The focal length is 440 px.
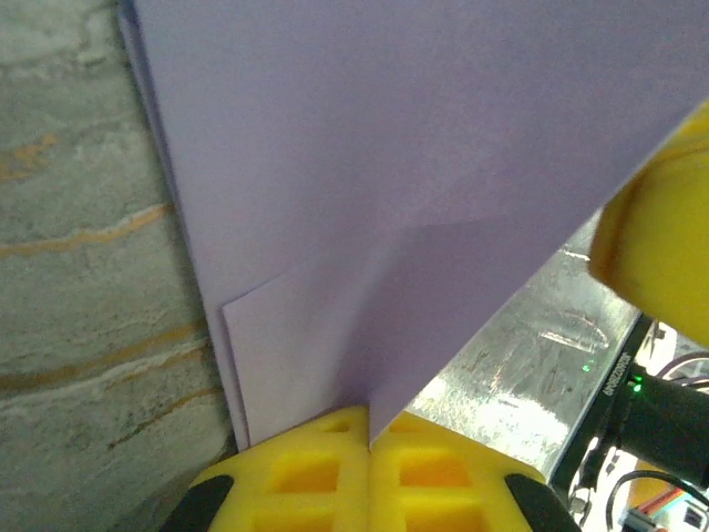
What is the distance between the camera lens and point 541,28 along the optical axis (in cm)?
6.3

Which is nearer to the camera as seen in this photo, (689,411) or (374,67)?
(374,67)

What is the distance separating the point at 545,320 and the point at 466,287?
0.404ft

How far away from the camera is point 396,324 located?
82mm

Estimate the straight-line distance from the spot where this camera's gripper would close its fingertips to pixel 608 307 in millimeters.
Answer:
225

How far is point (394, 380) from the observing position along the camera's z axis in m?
0.09

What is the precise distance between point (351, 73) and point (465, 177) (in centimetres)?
2.5

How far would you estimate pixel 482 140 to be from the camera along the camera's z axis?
7.0 cm

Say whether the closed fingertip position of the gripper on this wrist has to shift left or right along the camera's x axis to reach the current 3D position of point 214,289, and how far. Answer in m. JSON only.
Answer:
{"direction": "left", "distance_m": 0.023}

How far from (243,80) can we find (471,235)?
43 millimetres

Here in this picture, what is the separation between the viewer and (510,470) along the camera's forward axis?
0.06 m

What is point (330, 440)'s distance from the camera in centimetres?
7.4

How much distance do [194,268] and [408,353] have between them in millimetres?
42

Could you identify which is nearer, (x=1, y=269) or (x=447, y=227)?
(x=1, y=269)

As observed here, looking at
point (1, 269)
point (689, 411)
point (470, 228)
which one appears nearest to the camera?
point (1, 269)

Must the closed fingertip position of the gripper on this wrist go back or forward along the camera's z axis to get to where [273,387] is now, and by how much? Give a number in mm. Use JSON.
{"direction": "back", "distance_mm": 17}

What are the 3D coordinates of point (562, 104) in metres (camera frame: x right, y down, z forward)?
(0.030, -0.024, 0.065)

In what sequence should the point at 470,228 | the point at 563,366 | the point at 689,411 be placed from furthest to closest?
the point at 689,411 > the point at 563,366 > the point at 470,228

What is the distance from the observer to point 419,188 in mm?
74

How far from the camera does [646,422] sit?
0.30 m

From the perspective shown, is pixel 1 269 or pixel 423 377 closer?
pixel 1 269

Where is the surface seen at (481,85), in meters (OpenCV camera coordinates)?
(0.019, -0.028, 0.067)

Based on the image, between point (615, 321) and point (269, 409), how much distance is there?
11.11 inches

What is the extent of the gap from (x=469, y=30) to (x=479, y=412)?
0.13 m

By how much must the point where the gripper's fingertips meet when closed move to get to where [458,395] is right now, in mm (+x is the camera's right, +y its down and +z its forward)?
(30, 6, 45)

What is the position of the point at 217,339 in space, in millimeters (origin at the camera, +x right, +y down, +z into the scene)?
(-22, 11, 68)

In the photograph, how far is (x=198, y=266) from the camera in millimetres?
62
